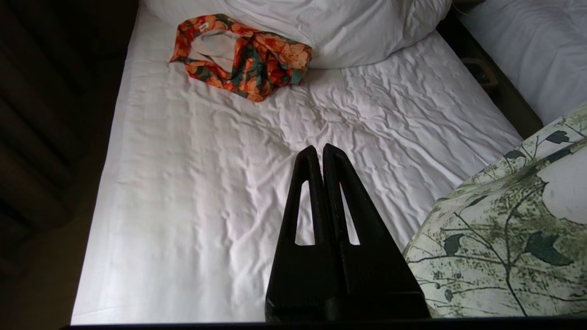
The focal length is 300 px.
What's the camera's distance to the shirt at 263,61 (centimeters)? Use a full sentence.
The range from the camera to the shirt at 263,61 is 85.3 cm.

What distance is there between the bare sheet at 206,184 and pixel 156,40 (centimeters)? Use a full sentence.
Going straight from the bare sheet at 206,184 to pixel 156,40 covers 63.5 cm.

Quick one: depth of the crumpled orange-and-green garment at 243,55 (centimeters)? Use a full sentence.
Judging by eye, the crumpled orange-and-green garment at 243,55 is 85.5 cm from the camera.

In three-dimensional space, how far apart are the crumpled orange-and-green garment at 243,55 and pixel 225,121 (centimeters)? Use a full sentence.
Between the crumpled orange-and-green garment at 243,55 and pixel 225,121, the distance is 20.2 cm.

